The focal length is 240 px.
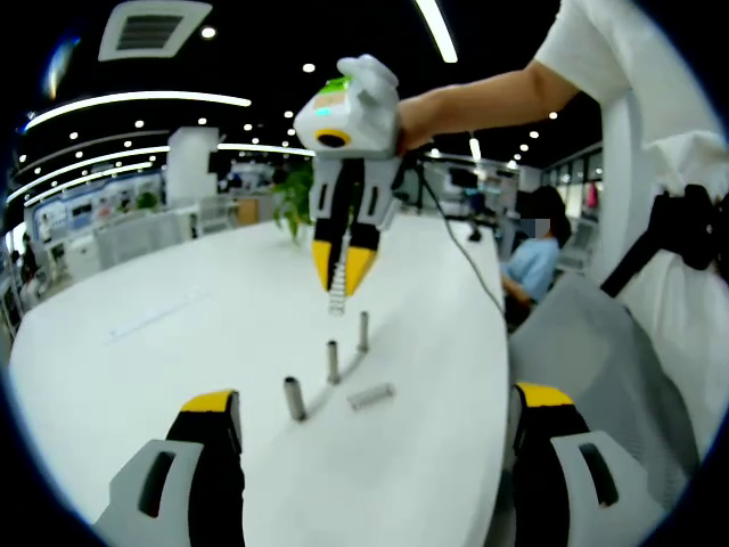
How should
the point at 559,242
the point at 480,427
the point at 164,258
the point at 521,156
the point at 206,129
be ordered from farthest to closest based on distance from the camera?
1. the point at 521,156
2. the point at 206,129
3. the point at 559,242
4. the point at 164,258
5. the point at 480,427

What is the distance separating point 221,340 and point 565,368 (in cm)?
47.8

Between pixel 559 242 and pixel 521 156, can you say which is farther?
pixel 521 156

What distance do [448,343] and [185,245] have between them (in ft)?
3.415

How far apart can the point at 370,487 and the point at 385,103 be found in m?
0.301

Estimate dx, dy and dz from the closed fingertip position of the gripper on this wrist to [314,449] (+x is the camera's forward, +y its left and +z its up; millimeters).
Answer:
(64, 56, -98)

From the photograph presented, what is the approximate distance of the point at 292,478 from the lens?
0.146 m

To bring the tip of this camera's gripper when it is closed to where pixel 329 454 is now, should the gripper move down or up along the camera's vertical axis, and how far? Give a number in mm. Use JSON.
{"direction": "down", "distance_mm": 100}

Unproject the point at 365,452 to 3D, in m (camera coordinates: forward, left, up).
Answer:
(0.181, 0.006, -0.159)

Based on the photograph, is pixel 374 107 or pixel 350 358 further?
pixel 350 358

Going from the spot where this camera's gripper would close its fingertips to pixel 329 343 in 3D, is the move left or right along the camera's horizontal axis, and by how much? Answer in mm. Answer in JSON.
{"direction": "left", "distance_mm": 48}

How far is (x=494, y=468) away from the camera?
0.501ft

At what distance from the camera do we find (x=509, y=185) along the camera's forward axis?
464.3cm

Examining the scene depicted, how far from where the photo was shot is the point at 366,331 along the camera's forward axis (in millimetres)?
318

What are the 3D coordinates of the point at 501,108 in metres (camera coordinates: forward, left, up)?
(0.202, -0.153, 0.201)

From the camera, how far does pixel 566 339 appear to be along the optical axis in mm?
239

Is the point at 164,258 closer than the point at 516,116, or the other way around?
the point at 516,116

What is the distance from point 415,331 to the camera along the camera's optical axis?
380 millimetres

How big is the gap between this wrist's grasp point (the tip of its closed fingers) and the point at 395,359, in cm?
20.7

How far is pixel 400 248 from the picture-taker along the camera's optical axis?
0.850 m

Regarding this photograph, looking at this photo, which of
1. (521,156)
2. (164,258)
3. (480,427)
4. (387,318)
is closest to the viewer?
(480,427)

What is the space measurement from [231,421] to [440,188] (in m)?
5.476

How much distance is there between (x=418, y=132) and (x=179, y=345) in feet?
1.396

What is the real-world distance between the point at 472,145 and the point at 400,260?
5766mm

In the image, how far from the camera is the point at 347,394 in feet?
0.821

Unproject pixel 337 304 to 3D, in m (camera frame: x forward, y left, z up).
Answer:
(0.229, 0.033, -0.024)

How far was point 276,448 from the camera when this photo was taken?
0.172 m
